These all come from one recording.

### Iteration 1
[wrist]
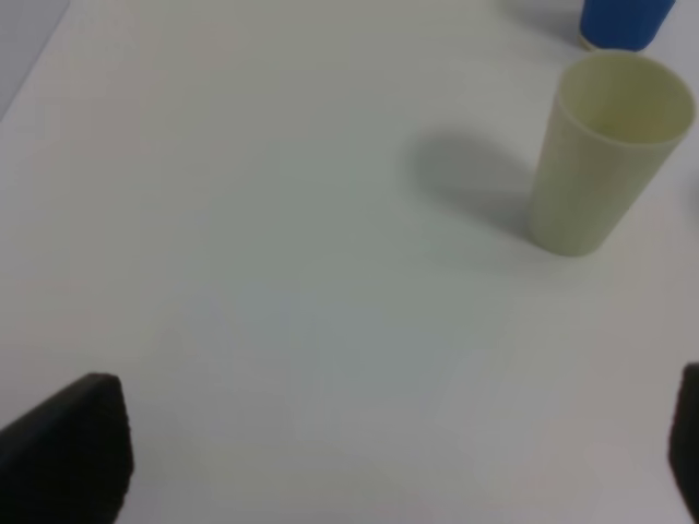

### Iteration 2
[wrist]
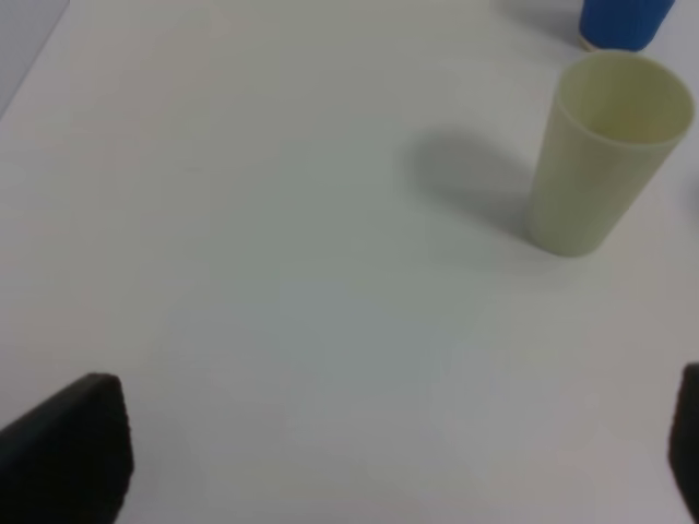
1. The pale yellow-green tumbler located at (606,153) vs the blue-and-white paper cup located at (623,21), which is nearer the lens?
the pale yellow-green tumbler
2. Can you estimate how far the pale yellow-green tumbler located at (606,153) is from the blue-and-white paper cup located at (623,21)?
approximately 21.7 centimetres
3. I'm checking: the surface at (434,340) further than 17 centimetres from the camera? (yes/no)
yes
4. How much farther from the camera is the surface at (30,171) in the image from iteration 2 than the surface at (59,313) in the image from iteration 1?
6.7 centimetres
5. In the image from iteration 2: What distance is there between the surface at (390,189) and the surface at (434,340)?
approximately 11.9 centimetres
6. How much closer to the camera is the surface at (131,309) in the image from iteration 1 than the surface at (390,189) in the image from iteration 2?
6.8 centimetres
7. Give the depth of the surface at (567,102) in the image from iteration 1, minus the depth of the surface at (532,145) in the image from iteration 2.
-11.3 centimetres
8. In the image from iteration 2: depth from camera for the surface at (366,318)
approximately 38.1 centimetres
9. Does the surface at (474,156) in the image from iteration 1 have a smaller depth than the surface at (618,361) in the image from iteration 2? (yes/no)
no
